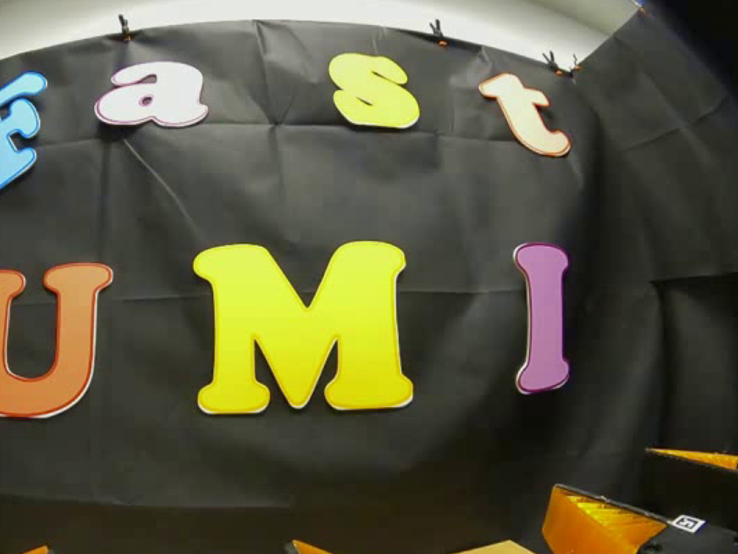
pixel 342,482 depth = 0.644m
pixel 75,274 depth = 0.600m
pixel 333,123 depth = 0.849m
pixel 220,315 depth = 0.650m
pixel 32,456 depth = 0.470m
